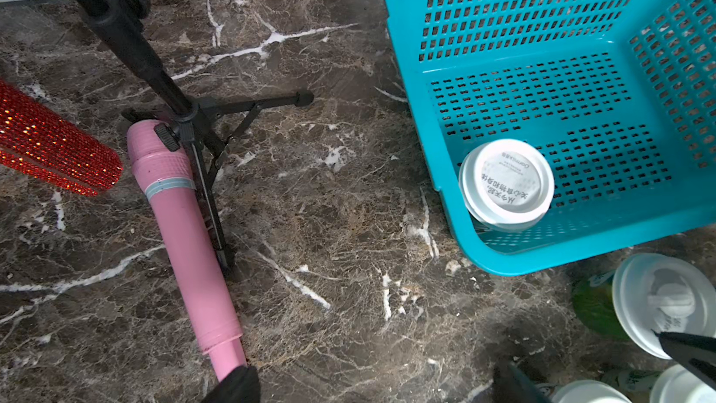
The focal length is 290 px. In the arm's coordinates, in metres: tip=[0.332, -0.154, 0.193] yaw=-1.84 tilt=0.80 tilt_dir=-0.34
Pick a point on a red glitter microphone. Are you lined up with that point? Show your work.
Red glitter microphone: at (34, 140)
Going straight down, the gripper lands at: (362, 341)
Error right in the picture ≈ -0.195 m
Error up in the picture ≈ 0.109 m
Picture right, in the arm's axes = (cos(yaw), sin(yaw)) = (cos(-1.84), sin(-1.84)) = (-0.266, -0.964)
Picture up, in the arm's axes = (-sin(yaw), cos(yaw)) = (0.964, -0.266)
Move = error right × picture right + error up × picture up = -0.195 × (-0.266, -0.964) + 0.109 × (0.964, -0.266) = (0.157, 0.159) m
Target = tip + move = (0.332, -0.154) + (0.157, 0.159) = (0.489, 0.005) m
Distance to move = √(0.157² + 0.159²) = 0.223 m
Lined up (within 0.02 m)? 0.223 ≥ 0.02, so no
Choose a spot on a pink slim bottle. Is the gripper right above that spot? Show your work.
Pink slim bottle: at (182, 240)
Going straight down, the gripper lands at: (362, 341)
Error right in the picture ≈ -0.152 m
Error up in the picture ≈ 0.076 m
Picture right, in the arm's axes = (cos(yaw), sin(yaw)) = (cos(-1.84), sin(-1.84)) = (-0.266, -0.964)
Picture up, in the arm's axes = (-sin(yaw), cos(yaw)) = (0.964, -0.266)
Move = error right × picture right + error up × picture up = -0.152 × (-0.266, -0.964) + 0.076 × (0.964, -0.266) = (0.114, 0.126) m
Target = tip + move = (0.332, -0.154) + (0.114, 0.126) = (0.446, -0.028) m
Distance to move = √(0.114² + 0.126²) = 0.170 m
Lined up (within 0.02 m)? 0.170 ≥ 0.02, so no
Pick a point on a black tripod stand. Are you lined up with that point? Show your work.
Black tripod stand: at (201, 118)
Going straight down, the gripper lands at: (362, 341)
Error right in the picture ≈ -0.132 m
Error up in the picture ≈ 0.160 m
Picture right, in the arm's axes = (cos(yaw), sin(yaw)) = (cos(-1.84), sin(-1.84)) = (-0.266, -0.964)
Picture up, in the arm's axes = (-sin(yaw), cos(yaw)) = (0.964, -0.266)
Move = error right × picture right + error up × picture up = -0.132 × (-0.266, -0.964) + 0.160 × (0.964, -0.266) = (0.189, 0.085) m
Target = tip + move = (0.332, -0.154) + (0.189, 0.085) = (0.521, -0.069) m
Distance to move = √(0.189² + 0.085²) = 0.207 m
Lined up (within 0.02 m)? 0.207 ≥ 0.02, so no
